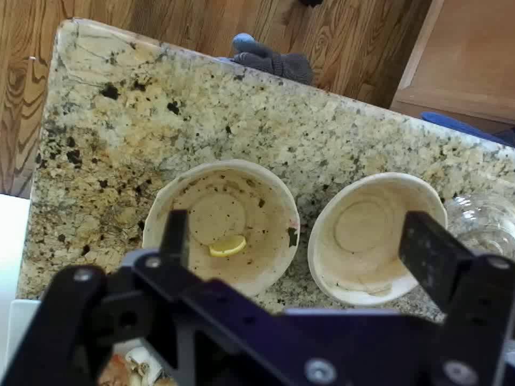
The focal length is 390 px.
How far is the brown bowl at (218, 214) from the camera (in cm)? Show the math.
Real size ≈ 20.1 cm
Edges: (162, 187), (295, 253)
Size in the image = √((295 - 162)² + (253 - 187)²) = 148 px
Depth = focal length · real size / size in the image = 390 · 20.1 / 148 = 53.0 cm
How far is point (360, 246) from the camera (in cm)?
61.0
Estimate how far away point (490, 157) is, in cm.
61.0
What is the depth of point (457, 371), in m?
0.069
